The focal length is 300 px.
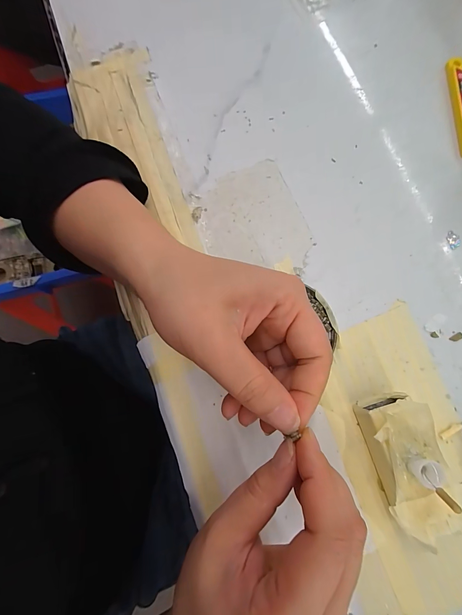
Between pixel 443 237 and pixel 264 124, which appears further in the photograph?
pixel 264 124

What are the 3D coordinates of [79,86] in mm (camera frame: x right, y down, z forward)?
(-137, -206, 308)

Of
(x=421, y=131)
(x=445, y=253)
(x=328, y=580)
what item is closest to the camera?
(x=328, y=580)

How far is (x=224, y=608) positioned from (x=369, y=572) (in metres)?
0.123

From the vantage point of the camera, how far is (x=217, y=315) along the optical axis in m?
0.141

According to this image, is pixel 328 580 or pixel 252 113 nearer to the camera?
pixel 328 580

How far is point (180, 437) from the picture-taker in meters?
0.218

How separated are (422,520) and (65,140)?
12.93 inches

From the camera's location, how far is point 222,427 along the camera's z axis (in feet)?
0.703

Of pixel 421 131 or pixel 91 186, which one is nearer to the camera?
pixel 91 186

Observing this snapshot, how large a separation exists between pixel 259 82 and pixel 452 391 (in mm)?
321

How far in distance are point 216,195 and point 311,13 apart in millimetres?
218

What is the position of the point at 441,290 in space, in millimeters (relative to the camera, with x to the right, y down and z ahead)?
(170, -13, 224)

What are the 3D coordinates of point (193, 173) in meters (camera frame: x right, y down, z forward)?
(-0.030, -0.116, 0.272)

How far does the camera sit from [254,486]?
13.6 centimetres

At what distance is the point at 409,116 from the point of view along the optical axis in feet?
0.887

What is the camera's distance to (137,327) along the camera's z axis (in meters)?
0.243

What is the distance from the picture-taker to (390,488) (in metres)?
0.165

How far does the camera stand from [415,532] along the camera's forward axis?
0.504 ft

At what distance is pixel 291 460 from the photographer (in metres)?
0.132

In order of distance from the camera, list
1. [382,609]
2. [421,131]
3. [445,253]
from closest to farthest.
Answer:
[382,609] → [445,253] → [421,131]

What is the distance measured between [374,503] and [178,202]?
0.903 feet

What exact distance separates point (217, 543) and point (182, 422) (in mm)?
93
